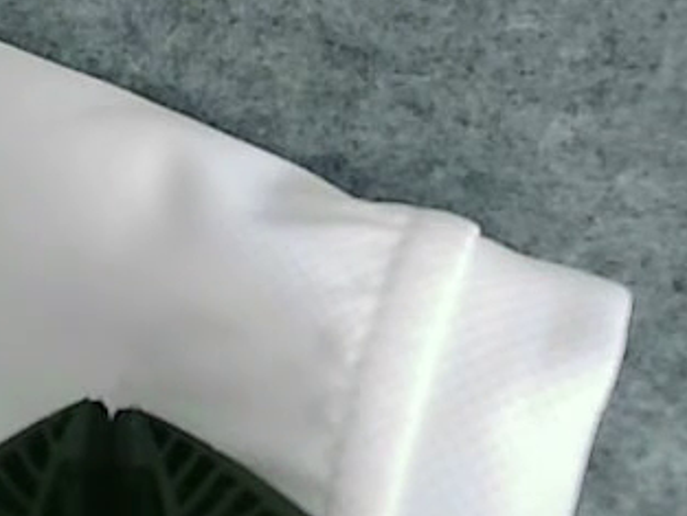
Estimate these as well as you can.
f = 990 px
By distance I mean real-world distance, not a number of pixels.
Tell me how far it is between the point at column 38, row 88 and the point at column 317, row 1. My estimate is 48 mm.
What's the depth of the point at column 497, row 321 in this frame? Depth: 127 mm.
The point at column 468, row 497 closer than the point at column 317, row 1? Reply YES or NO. YES
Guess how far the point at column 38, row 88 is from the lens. The point at column 38, row 88 sits about 133 mm away.
